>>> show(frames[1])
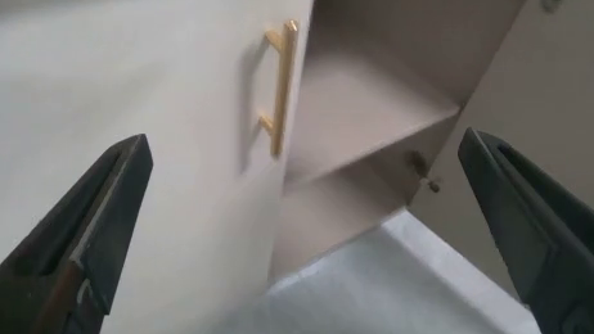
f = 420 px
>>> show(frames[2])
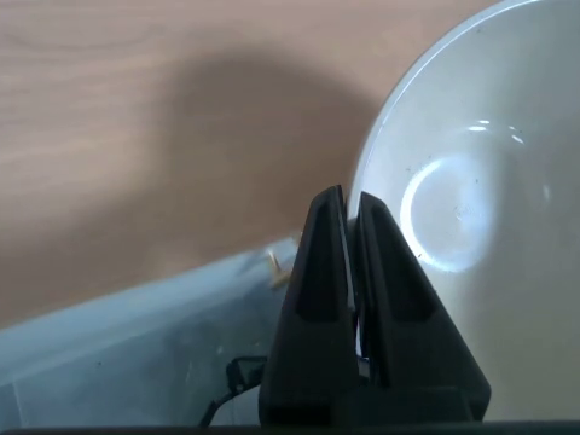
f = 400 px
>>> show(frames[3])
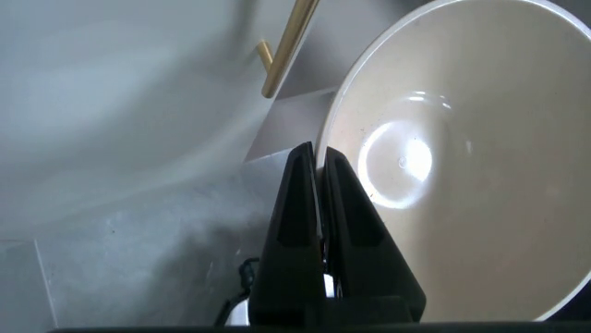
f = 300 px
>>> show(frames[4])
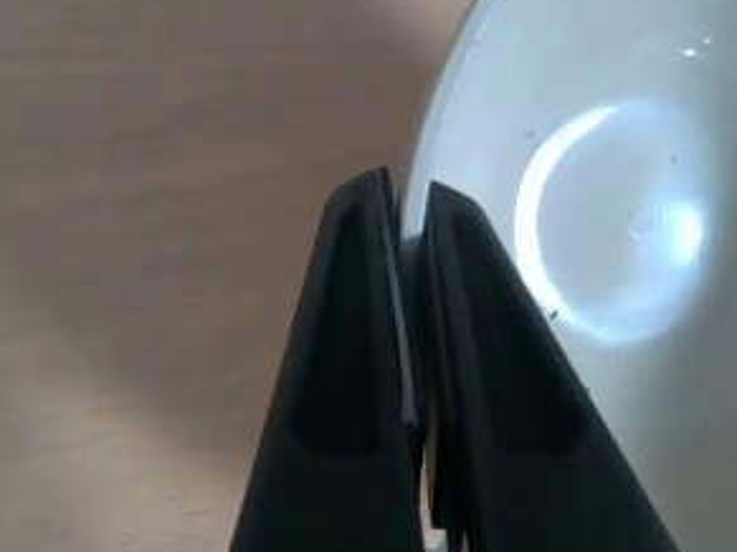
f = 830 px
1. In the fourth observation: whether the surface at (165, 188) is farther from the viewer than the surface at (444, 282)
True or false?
true
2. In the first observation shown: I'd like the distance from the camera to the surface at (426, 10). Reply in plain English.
Approximately 70.5 cm.
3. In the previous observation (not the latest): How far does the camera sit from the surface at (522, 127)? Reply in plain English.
16.0 cm, roughly.
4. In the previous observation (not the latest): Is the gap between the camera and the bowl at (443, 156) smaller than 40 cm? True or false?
true
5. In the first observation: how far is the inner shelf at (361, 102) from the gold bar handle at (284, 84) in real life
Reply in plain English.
About 37.6 cm apart.
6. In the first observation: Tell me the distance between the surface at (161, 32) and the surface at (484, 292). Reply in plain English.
Close to 96.2 cm.
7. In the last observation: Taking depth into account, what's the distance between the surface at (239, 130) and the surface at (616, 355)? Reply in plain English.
Best guess: 10.3 cm.
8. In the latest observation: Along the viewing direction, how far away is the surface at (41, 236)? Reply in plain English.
About 17.3 cm from the camera.
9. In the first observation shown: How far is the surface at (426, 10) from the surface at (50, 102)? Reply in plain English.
Approximately 63.5 cm.
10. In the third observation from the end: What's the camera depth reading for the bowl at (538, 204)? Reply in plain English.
It's 17.0 cm away.
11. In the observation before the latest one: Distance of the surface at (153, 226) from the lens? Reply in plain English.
The surface at (153, 226) sits about 67.8 cm away.
